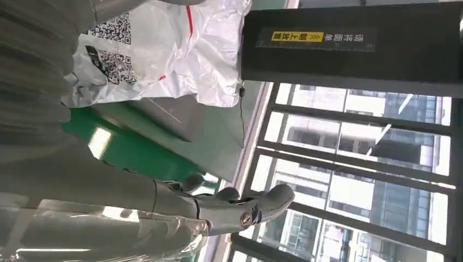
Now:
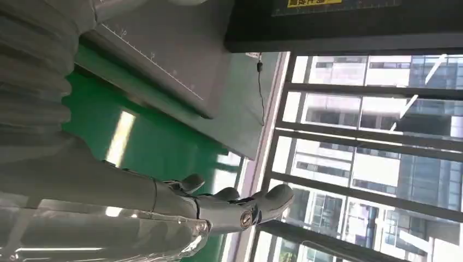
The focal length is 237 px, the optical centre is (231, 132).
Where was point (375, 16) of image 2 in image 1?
[352, 58]
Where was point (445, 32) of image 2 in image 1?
[412, 81]
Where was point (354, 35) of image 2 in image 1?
[332, 74]
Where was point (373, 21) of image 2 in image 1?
[350, 63]
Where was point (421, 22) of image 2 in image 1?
[392, 69]
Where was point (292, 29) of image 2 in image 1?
[274, 62]
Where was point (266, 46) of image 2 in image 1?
[249, 75]
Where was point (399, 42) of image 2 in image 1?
[373, 85]
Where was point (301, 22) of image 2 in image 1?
[284, 56]
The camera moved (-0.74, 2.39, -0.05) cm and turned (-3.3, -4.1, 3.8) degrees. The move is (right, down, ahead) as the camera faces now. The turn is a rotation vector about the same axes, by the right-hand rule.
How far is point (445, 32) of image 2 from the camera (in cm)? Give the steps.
Match in image 1: (412, 81)
Lens distortion: small
Corrected for the turn = (412, 81) rotated by (3.3, 4.1, -3.8) degrees = (439, 49)
Parallax in y = 49 - 32 = 17 px
Pixels from centre = 49 - 132 = -83 px
Depth = (focal length * move down - pixels from centre * move ahead) / parallax = (237 * 2.39 - (-83) * (-0.05)) / 17 = (566.43 - 4.15) / 17 = 562.28 / 17 = 33.1 cm
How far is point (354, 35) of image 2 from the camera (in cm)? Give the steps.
Match in image 1: (332, 74)
Lens distortion: small
Corrected for the turn = (332, 74) rotated by (3.3, 4.1, -3.8) degrees = (350, 50)
Parallax in y = 50 - 35 = 15 px
Pixels from centre = 50 - 132 = -82 px
Depth = (focal length * move down - pixels from centre * move ahead) / parallax = (237 * 2.39 - (-82) * (-0.05)) / 15 = (566.43 - 4.1) / 15 = 562.33 / 15 = 37.5 cm
